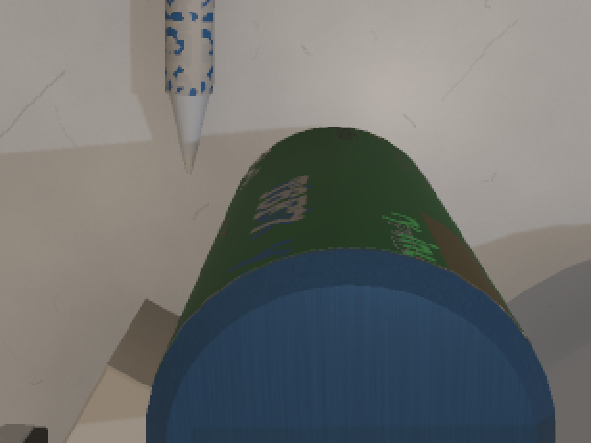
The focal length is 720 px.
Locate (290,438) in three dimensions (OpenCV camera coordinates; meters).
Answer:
(-0.001, 0.033, 0.113)

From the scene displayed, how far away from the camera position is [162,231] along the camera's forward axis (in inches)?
9.16

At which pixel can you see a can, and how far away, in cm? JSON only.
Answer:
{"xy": [348, 388], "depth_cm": 11.0}

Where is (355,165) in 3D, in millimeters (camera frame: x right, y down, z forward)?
(14, -13, 164)

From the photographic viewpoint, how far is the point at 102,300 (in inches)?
9.46

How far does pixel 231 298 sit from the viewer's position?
0.109 meters

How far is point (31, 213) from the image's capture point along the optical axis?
0.762ft

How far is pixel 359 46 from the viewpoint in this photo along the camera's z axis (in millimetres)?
214

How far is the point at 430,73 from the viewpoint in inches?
8.48

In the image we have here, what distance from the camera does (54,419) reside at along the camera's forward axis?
0.833ft

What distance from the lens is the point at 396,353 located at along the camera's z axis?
0.108 metres
